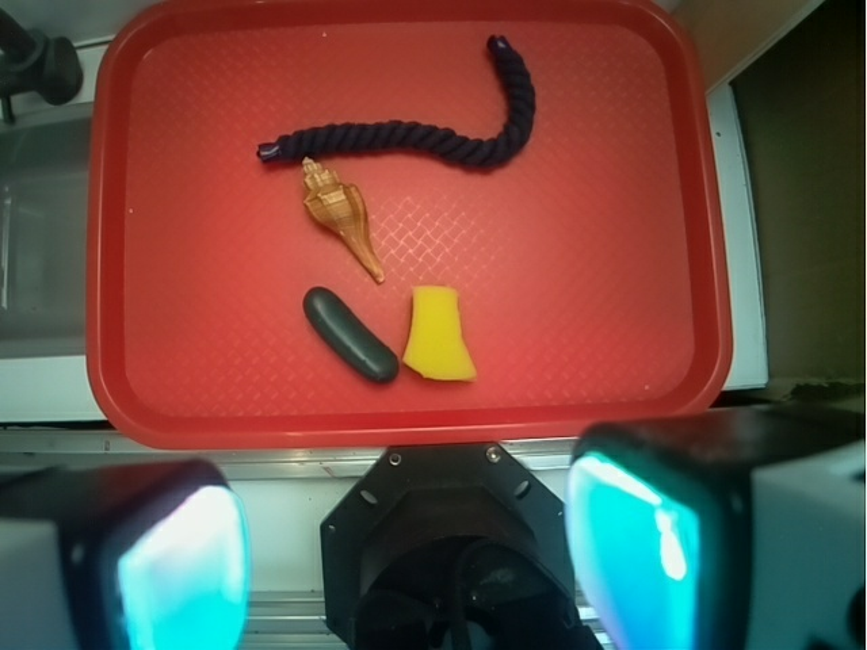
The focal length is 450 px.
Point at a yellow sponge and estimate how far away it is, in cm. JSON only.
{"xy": [439, 333], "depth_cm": 27.3}
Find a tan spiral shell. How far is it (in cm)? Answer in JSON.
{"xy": [339, 217], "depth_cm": 27.3}
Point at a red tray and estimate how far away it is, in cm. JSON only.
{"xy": [623, 313], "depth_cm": 28.8}
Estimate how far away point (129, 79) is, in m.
0.286
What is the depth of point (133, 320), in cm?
28.2
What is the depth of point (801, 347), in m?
0.271
